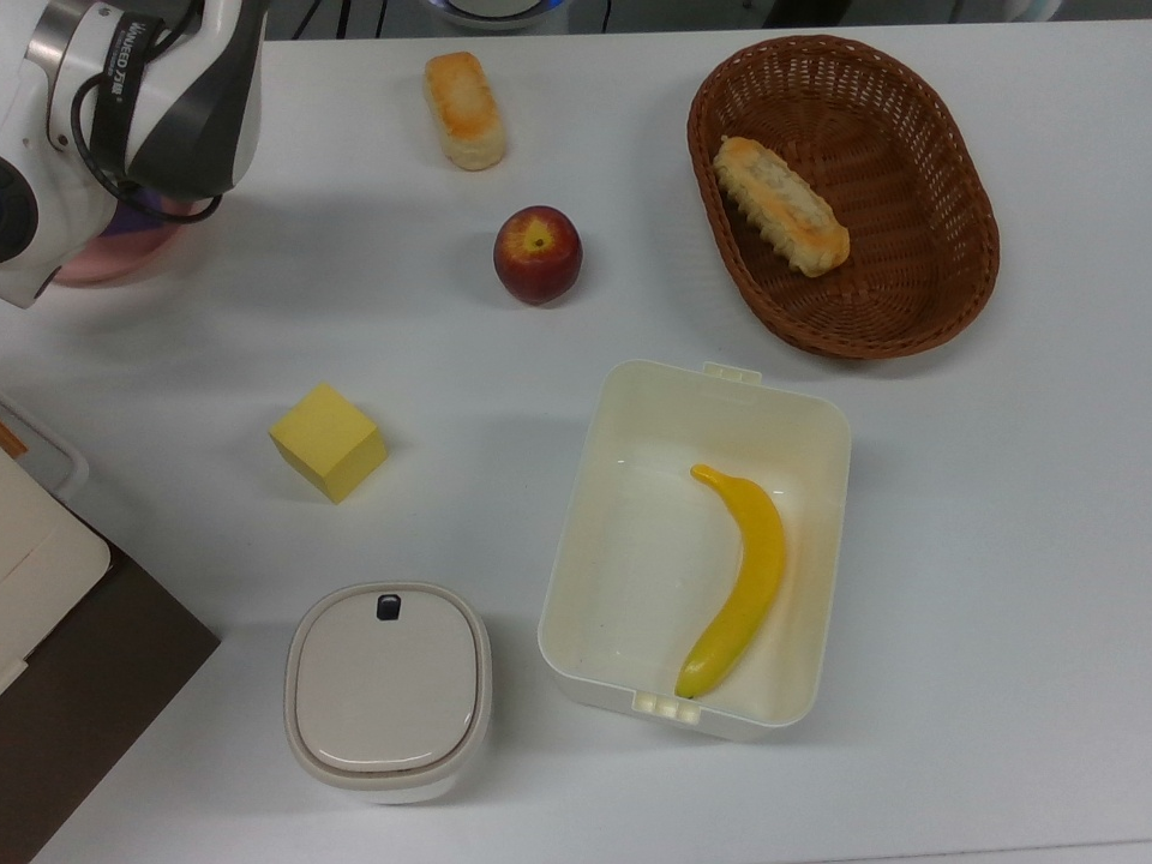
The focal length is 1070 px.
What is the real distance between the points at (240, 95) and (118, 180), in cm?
21.5
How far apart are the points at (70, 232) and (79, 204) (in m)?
0.020
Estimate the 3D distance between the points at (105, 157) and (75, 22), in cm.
7.9
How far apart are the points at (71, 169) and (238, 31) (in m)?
0.139
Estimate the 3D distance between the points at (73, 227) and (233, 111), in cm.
12.6
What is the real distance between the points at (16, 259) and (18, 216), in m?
0.029
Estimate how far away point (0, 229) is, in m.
0.622
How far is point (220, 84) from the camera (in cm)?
65.8
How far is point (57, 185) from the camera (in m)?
0.645
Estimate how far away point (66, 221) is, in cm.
65.8
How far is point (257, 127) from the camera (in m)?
0.693
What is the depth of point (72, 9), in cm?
63.8
